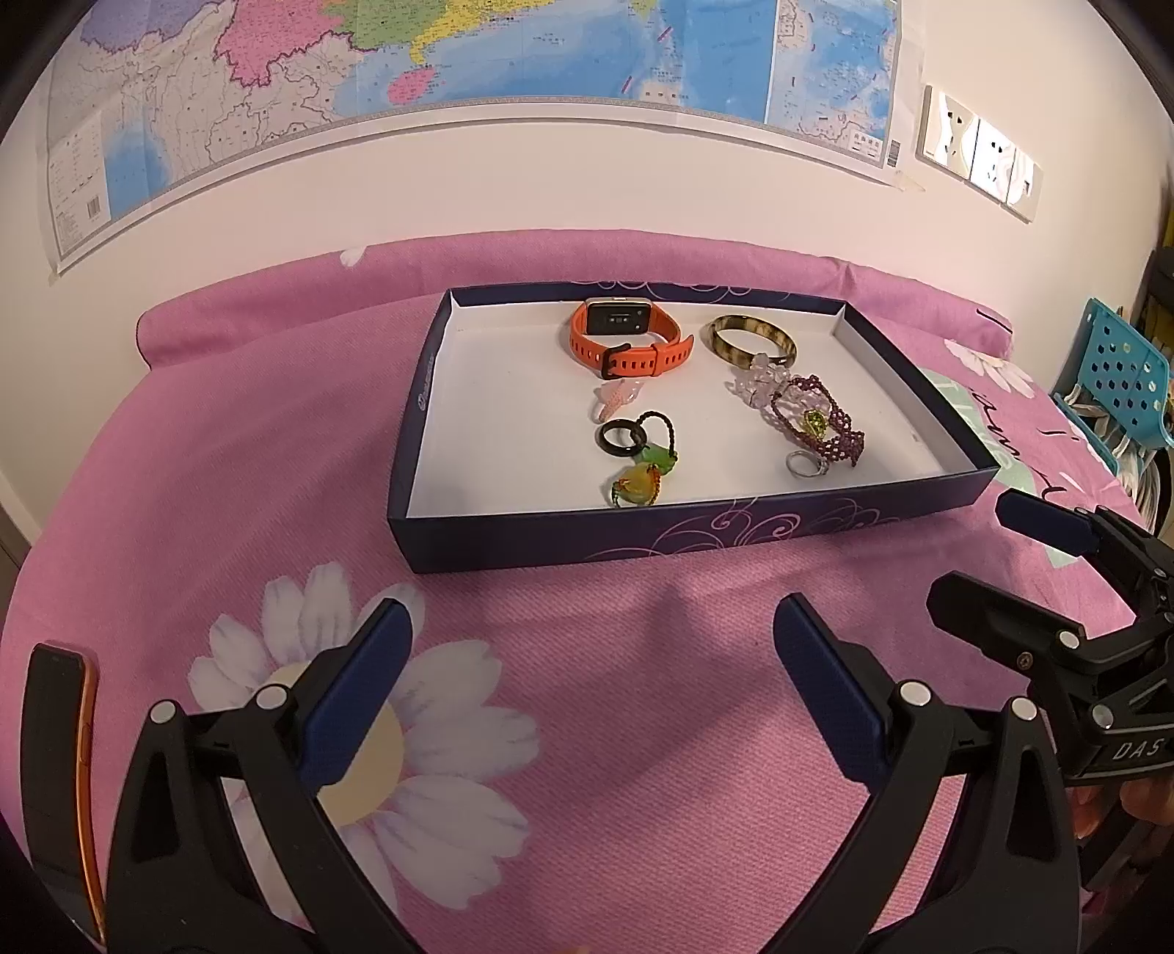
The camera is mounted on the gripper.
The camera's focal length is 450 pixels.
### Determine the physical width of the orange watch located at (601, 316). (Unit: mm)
71 millimetres

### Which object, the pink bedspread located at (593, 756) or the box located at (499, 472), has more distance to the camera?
The box

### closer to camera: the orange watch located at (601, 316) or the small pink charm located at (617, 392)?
The small pink charm

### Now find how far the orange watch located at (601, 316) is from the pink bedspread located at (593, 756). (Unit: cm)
23.6 centimetres

